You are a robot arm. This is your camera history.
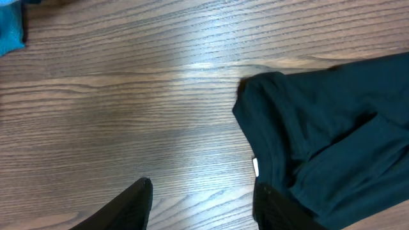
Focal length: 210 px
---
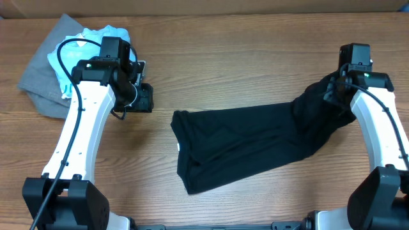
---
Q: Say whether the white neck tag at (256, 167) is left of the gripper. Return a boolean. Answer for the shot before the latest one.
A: False
